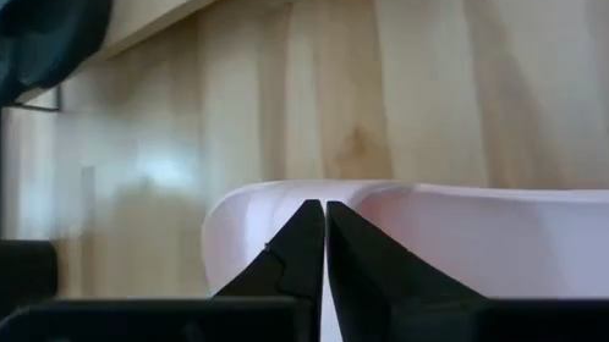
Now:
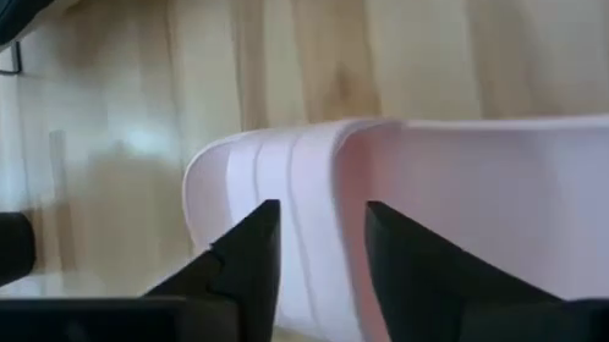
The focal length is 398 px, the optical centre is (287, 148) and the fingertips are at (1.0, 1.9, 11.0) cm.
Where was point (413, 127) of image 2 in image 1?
[423, 191]
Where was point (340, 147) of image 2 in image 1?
[357, 204]
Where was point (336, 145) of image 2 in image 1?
[353, 202]
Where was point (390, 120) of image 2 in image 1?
[403, 184]
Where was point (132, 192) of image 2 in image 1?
[155, 228]
